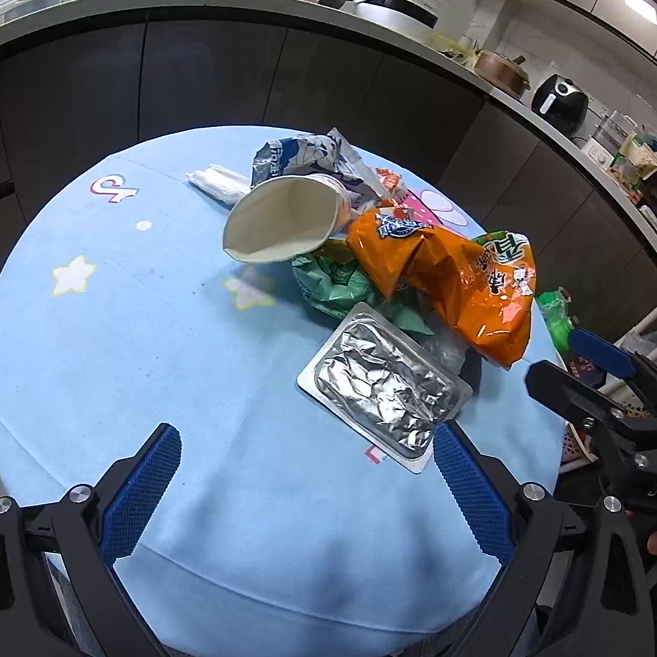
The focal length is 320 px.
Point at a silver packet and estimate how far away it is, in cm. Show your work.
Location: (369, 374)
Edge pixels: (355, 429), (420, 346)
Size in pixels = √((420 - 355)² + (429 - 346)²) = 105 px
Physical size ≈ 6.6 cm
Distance from the camera = focal length × physical size / size in pixels = 320 × 6.6 / 105 = 20.1 cm
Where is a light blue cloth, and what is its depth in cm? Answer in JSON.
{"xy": [281, 549], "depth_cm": 13.7}
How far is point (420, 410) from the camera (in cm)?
19.0
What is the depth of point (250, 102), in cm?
65.2
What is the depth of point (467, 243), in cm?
16.8
